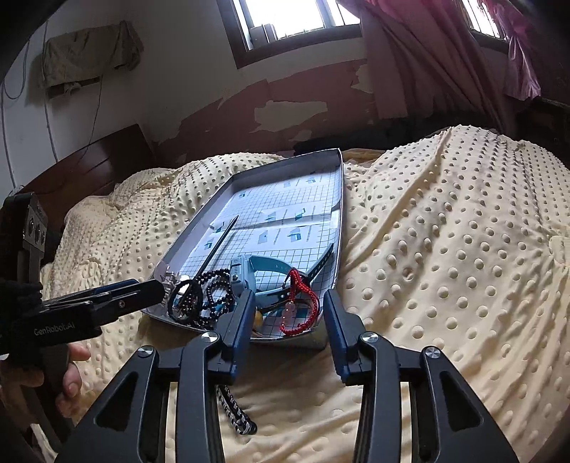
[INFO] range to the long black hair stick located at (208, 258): 275 millimetres.
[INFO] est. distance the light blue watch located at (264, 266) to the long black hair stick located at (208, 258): 98 millimetres.
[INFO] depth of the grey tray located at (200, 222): 372 millimetres.
